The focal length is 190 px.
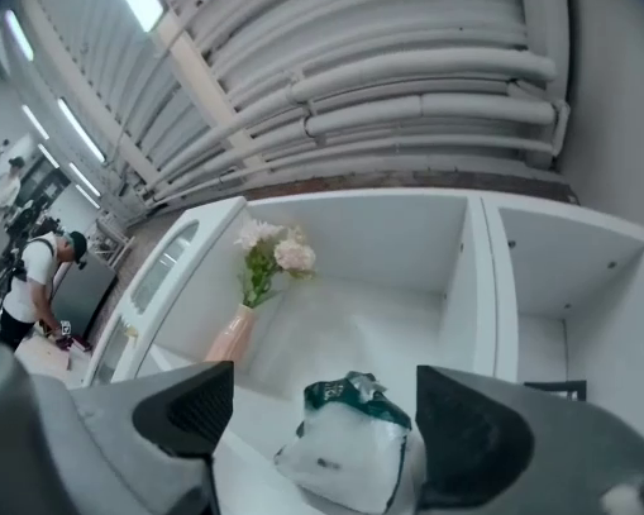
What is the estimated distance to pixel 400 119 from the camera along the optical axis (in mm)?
646

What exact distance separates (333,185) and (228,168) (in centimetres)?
90.9

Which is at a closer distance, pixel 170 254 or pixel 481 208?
pixel 481 208

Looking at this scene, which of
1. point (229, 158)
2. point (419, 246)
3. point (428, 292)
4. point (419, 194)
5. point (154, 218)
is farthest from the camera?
point (154, 218)

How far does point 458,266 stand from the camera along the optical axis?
24.4cm

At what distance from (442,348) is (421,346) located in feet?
0.15

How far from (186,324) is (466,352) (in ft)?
1.31

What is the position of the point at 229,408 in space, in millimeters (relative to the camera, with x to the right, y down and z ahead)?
(-41, 66, 66)

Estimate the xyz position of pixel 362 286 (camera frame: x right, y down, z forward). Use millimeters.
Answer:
(96, 69, 442)

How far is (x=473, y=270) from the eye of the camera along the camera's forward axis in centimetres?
16.7

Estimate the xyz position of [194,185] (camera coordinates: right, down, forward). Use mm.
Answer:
(-1249, -723, 1628)

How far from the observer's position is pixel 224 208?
1.258 ft

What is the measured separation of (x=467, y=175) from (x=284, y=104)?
0.90 metres

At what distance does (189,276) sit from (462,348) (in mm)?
404

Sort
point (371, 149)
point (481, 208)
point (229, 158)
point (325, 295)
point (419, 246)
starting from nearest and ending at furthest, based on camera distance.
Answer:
point (481, 208) < point (419, 246) < point (325, 295) < point (371, 149) < point (229, 158)

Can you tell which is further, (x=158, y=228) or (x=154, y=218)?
(x=154, y=218)

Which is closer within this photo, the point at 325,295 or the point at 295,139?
the point at 325,295

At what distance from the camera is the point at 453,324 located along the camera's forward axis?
223 millimetres

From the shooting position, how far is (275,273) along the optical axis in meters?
0.34

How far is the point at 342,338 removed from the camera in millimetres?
382

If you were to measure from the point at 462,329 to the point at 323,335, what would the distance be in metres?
0.29

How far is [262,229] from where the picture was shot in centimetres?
30.9

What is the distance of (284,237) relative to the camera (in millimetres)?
317
